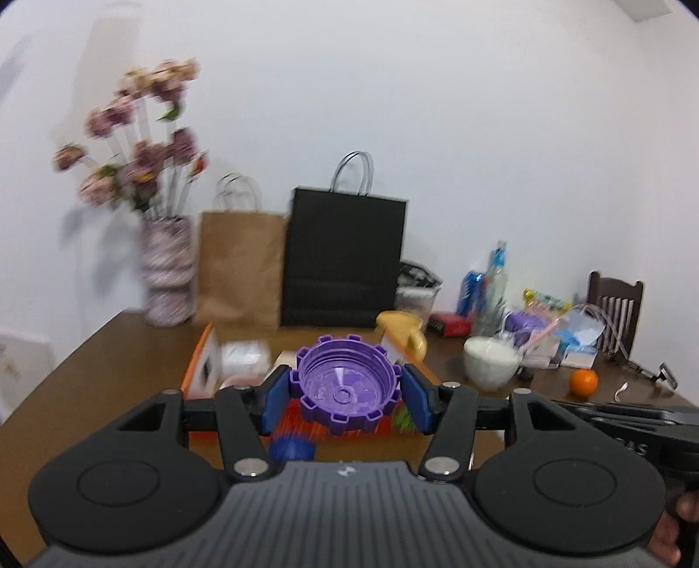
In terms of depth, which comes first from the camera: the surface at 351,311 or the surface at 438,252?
surface at 351,311
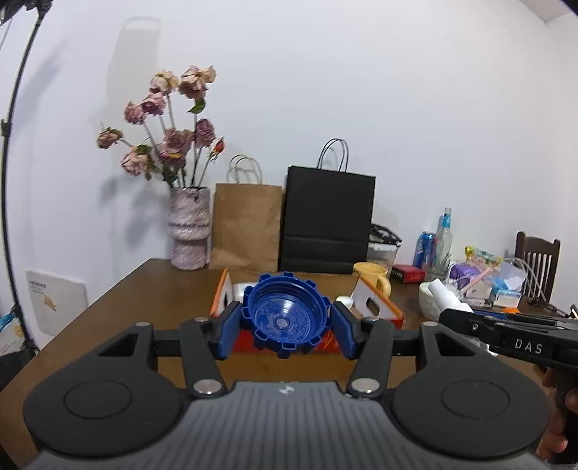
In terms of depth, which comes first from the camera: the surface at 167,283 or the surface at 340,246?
surface at 167,283
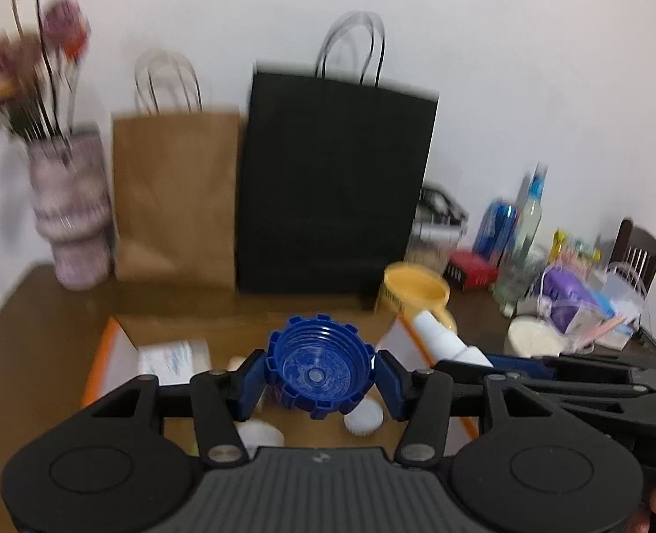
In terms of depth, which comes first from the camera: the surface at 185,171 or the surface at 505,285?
surface at 185,171
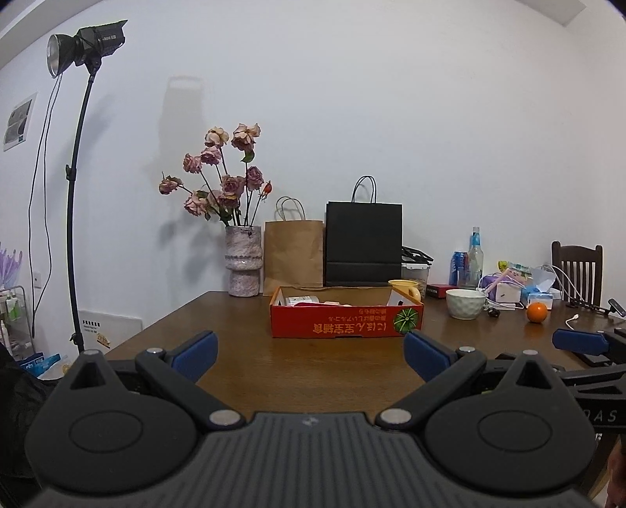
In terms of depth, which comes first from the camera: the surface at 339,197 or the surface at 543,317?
surface at 543,317
